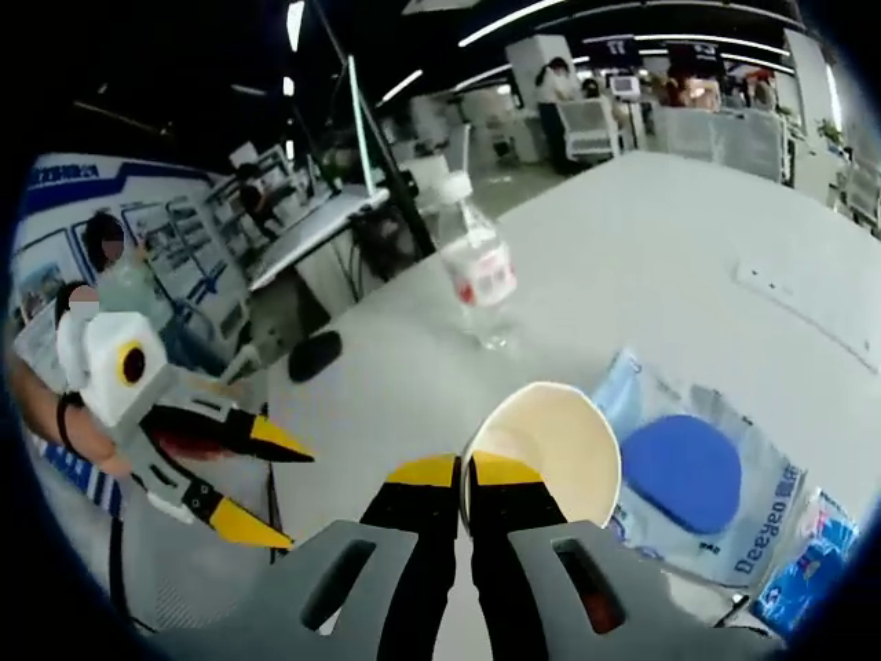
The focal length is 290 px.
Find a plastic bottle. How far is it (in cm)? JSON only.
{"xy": [475, 255], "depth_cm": 22.5}
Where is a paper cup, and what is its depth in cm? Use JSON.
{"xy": [548, 427], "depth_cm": 12.0}
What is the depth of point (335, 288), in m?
1.740
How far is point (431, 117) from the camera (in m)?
3.778
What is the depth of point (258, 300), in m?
2.692
